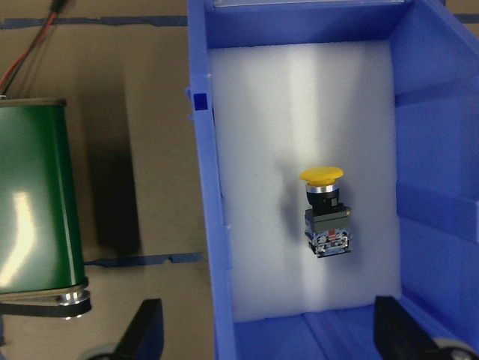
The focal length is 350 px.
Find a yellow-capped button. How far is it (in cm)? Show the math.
Location: (318, 176)
Endpoints: (301, 178), (343, 174)
Apparent size = sqrt((343 - 301)**2 + (178 - 174)**2) = 42 px
Physical size ~ 3.6 cm
Depth = focal length * physical size / apparent size = 350 * 3.6 / 42 = 30.0 cm
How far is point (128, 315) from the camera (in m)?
0.372
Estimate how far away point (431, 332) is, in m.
0.298
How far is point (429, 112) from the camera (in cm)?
28.8
